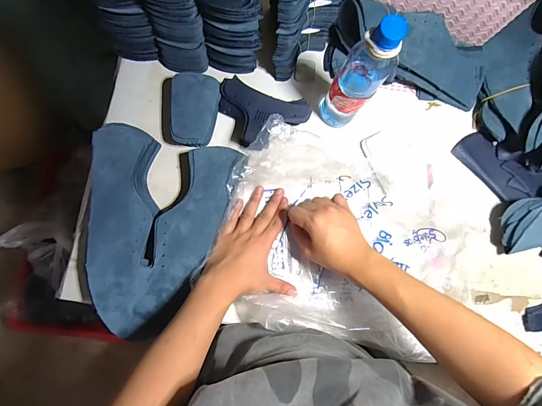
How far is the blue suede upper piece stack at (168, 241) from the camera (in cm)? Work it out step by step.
Edge pixels: (138, 128), (138, 339)
Actual size ≈ 31.4 cm
Apparent size = 339 − 128 = 211 px
Focal length ≈ 330 px
Depth = focal length × actual size ÷ apparent size = 330 × 31.4 ÷ 211 = 49.1 cm
